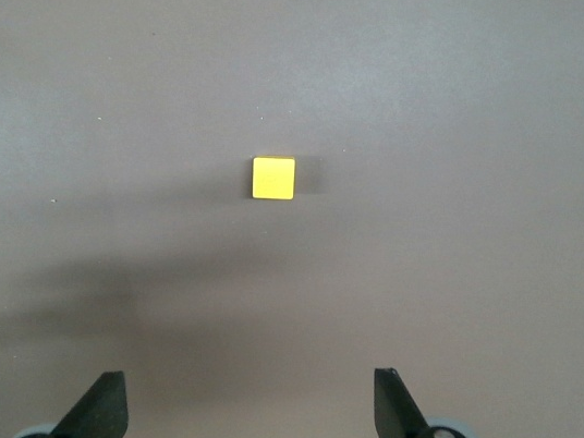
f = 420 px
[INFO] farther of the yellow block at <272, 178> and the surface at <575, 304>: The surface at <575, 304>.
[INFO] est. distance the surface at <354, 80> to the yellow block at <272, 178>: 16.2cm.
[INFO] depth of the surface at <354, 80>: 53.3cm.
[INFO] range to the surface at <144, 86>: 53.6cm.
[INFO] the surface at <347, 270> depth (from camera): 59.1cm.
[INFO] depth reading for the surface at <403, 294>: 59.8cm.
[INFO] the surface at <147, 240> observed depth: 58.2cm.
